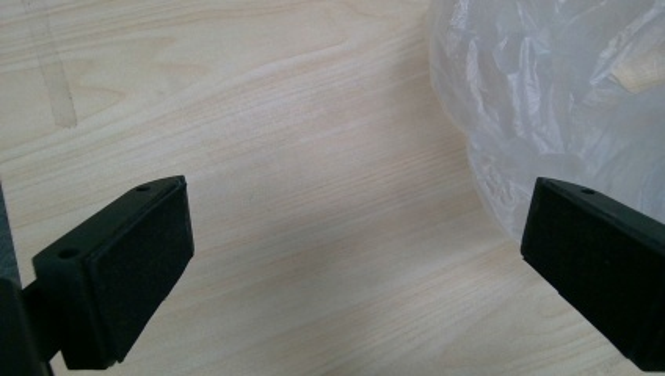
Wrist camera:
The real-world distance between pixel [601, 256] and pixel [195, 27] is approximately 7 inches.
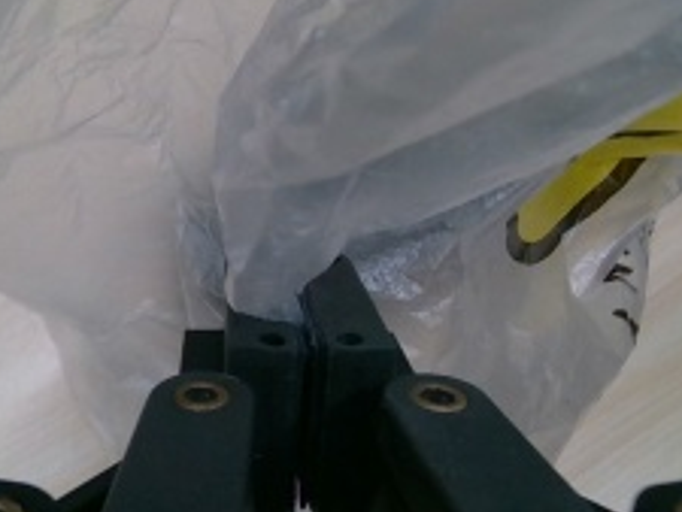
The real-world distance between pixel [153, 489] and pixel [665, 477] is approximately 9 inches.
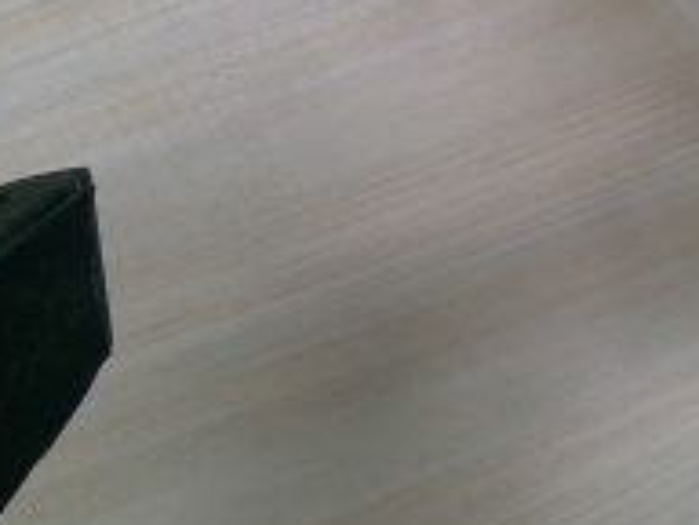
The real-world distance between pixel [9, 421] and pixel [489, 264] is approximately 4 inches.
